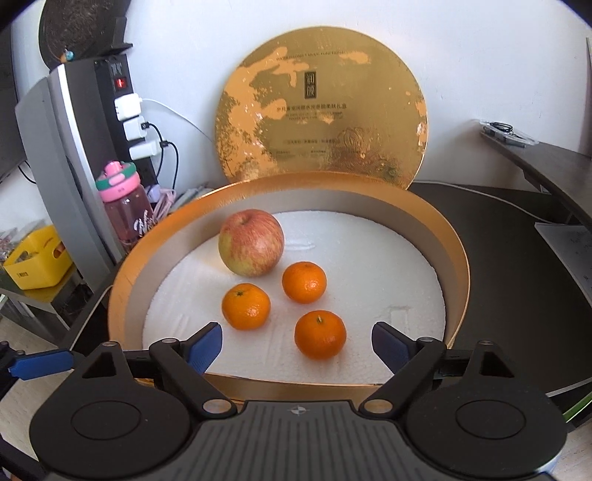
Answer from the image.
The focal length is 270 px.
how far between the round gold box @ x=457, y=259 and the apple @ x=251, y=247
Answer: 21.2cm.
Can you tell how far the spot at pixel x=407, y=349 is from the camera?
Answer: 9.7cm.
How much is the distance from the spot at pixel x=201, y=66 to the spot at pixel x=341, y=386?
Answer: 59.0cm.
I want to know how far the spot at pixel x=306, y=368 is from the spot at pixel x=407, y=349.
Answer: 15.0cm.
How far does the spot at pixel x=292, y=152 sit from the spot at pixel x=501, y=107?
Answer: 44.9cm.
